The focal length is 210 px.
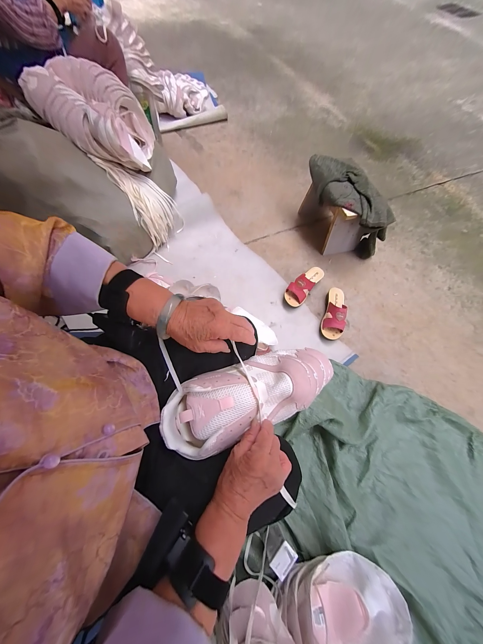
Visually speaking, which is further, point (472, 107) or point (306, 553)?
point (472, 107)

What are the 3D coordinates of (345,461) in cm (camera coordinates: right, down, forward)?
(32.2, 42.9, 66.0)

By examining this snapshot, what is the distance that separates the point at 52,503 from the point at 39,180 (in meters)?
0.90

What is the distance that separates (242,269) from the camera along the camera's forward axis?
0.88 m

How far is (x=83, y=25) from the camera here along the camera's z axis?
2.707 ft

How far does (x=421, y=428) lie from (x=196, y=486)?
0.77 m

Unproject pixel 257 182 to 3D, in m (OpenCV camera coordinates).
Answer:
(0.084, -0.737, 1.128)

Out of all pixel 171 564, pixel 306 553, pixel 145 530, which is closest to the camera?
pixel 171 564

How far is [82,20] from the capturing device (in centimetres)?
81.7

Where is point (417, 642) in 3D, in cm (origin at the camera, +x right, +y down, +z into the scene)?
(42.7, 77.9, 52.1)

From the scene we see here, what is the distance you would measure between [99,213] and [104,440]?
825mm

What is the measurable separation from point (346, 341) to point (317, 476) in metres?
0.46

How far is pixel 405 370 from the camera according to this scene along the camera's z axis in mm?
780

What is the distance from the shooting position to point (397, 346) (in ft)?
2.71

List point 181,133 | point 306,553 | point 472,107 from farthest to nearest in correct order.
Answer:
1. point 472,107
2. point 181,133
3. point 306,553

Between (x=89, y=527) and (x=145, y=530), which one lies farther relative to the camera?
(x=145, y=530)

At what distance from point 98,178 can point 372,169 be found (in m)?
1.44

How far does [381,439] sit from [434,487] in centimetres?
17.8

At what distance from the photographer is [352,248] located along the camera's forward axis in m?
1.00

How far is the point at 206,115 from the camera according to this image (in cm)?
135.7

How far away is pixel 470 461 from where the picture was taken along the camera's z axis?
66.0 centimetres

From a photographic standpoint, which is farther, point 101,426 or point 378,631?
point 378,631

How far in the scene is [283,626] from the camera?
44.0 centimetres
